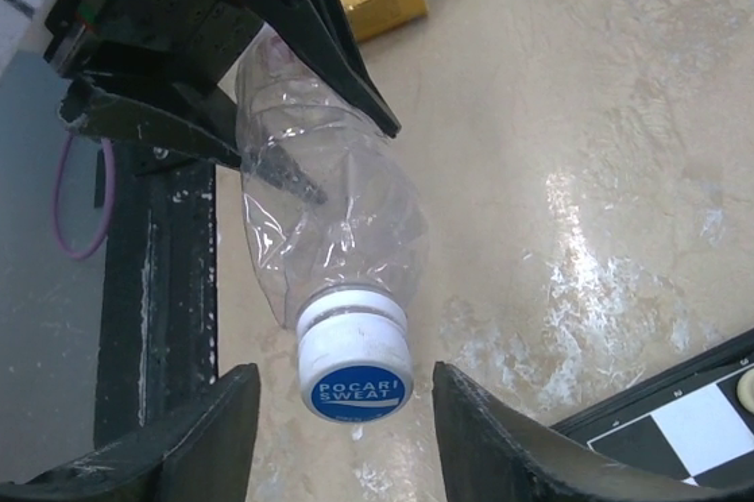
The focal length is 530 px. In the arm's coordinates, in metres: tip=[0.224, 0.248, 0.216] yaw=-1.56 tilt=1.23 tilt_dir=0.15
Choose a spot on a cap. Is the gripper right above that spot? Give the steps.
Cap: pixel (352, 331)
Spot straight below the gripper: (344, 375)
Gap right in the image ~ 0.009 m
Gap up in the image ~ 0.007 m
Image right, in the arm's axes = (cos(yaw), sin(yaw)) = (cos(-1.56), sin(-1.56)) = (0.011, -1.000)
Image up, in the arm's axes = (-sin(yaw), cos(yaw)) = (1.000, 0.011)
Move = gap right * image right + gap up * image up = 0.009 * (0.011, -1.000) + 0.007 * (1.000, 0.011) = (0.007, -0.009) m
Goal = tip + move = (0.224, 0.248) + (0.007, -0.009) = (0.231, 0.239) m
Length of the move = sqrt(0.007**2 + (-0.009)**2) = 0.011 m
Lined up (within 0.02 m)? 0.011 < 0.02, so yes
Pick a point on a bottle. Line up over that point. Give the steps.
Bottle: pixel (331, 209)
Spot straight below the gripper: (344, 375)
Gap right in the image ~ -0.001 m
Gap up in the image ~ 0.047 m
Image right, in the arm's axes = (cos(yaw), sin(yaw)) = (cos(-1.56), sin(-1.56)) = (0.011, -1.000)
Image up, in the arm's axes = (-sin(yaw), cos(yaw)) = (1.000, 0.011)
Move = gap right * image right + gap up * image up = -0.001 * (0.011, -1.000) + 0.047 * (1.000, 0.011) = (0.047, 0.002) m
Goal = tip + move = (0.224, 0.248) + (0.047, 0.002) = (0.271, 0.250) m
Length of the move = sqrt(0.047**2 + 0.002**2) = 0.047 m
Lined up already (within 0.02 m)? 0.047 >= 0.02, so no
